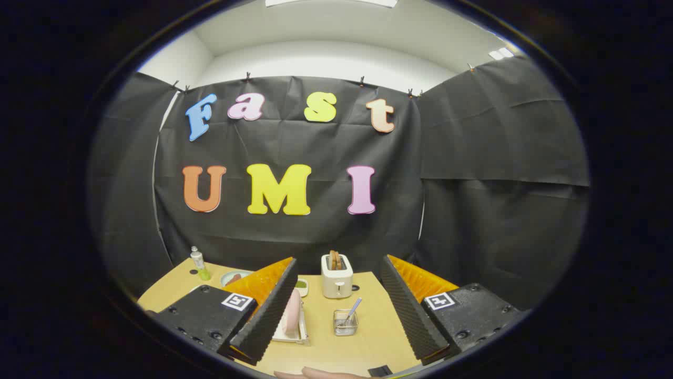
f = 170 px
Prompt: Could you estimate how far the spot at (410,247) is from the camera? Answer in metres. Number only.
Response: 1.027

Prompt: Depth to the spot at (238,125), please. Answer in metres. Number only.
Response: 0.789

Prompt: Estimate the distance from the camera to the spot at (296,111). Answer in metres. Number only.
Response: 0.858

